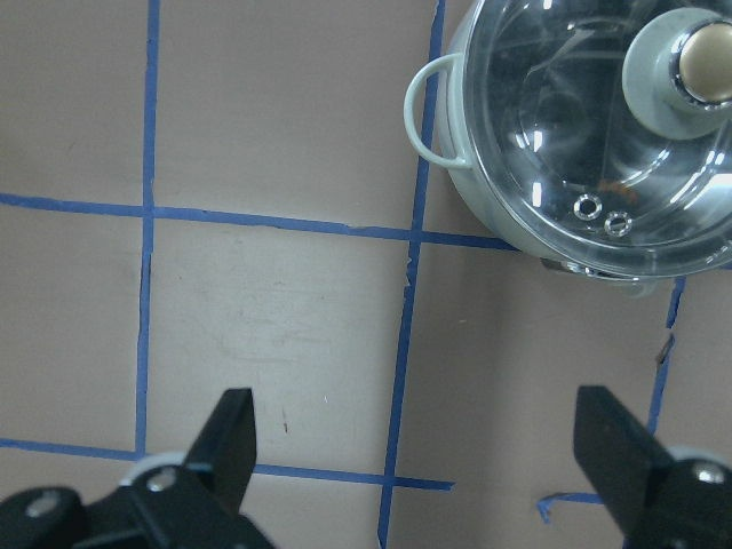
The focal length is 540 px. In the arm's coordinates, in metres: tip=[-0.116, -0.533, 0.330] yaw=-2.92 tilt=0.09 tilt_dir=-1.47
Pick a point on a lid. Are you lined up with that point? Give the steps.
Lid: pixel (598, 111)
Going straight down, the gripper lands at: (393, 273)
Offset right in the image ≈ 0.155 m
Offset up in the image ≈ 0.129 m
Image right, in the arm's axes = (cos(yaw), sin(yaw)) = (cos(-2.92), sin(-2.92)) = (-0.976, -0.220)
Image up, in the arm's axes = (-sin(yaw), cos(yaw)) = (0.220, -0.976)
Move = offset right × image right + offset up × image up = 0.155 × (-0.976, -0.220) + 0.129 × (0.220, -0.976) = (-0.123, -0.160) m
Goal = tip + move = (-0.116, -0.533) + (-0.123, -0.160) = (-0.239, -0.693) m
Length of the move = √((-0.123)² + (-0.160)²) = 0.202 m
Lined up (within 0.02 m)? 0.202 ≥ 0.02, so no
